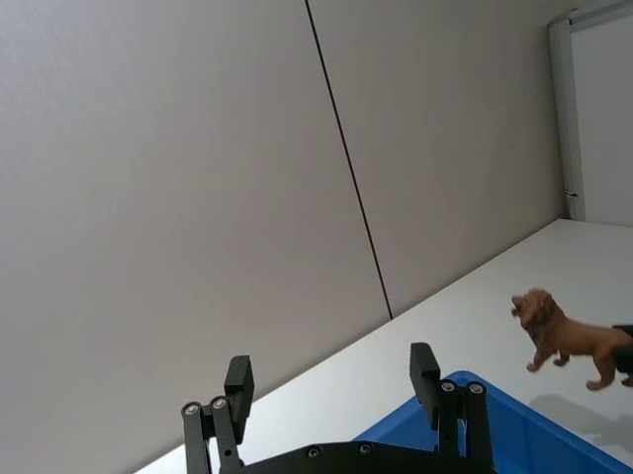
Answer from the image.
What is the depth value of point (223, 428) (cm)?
14.4 centimeters
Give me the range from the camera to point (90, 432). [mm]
421 millimeters
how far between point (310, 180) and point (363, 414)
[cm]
29.1 centimeters
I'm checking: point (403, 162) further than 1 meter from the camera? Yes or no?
no
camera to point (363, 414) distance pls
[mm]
441 millimeters
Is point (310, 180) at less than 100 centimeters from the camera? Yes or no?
yes
